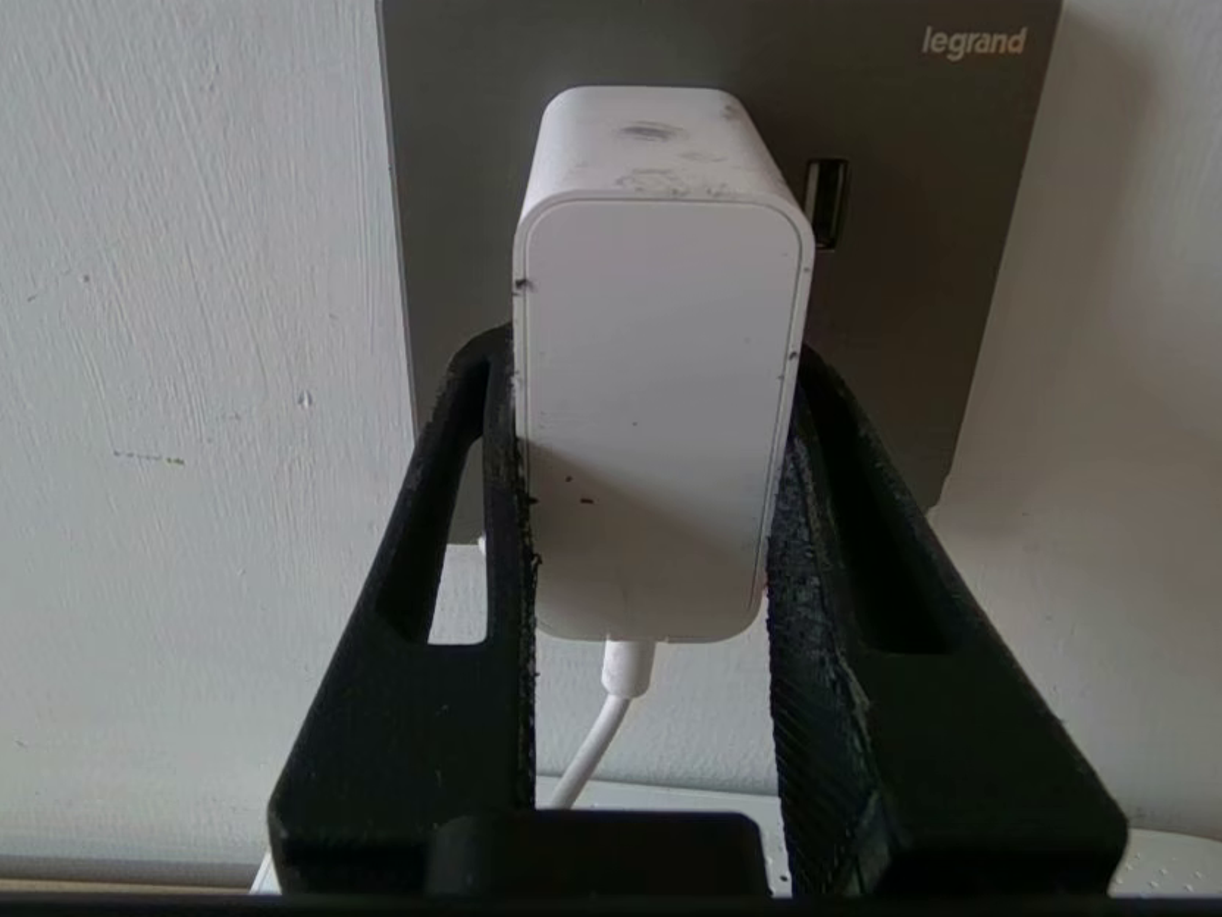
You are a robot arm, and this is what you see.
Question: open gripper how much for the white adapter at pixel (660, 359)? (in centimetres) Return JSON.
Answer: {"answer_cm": 3.0}

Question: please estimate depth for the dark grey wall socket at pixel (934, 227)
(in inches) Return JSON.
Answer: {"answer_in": 5.3}

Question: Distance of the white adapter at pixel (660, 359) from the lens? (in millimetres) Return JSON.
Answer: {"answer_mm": 101}

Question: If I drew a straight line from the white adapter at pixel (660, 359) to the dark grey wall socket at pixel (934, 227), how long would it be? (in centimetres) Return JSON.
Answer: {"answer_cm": 5.9}

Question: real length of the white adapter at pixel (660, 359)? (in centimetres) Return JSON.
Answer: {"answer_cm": 7.0}

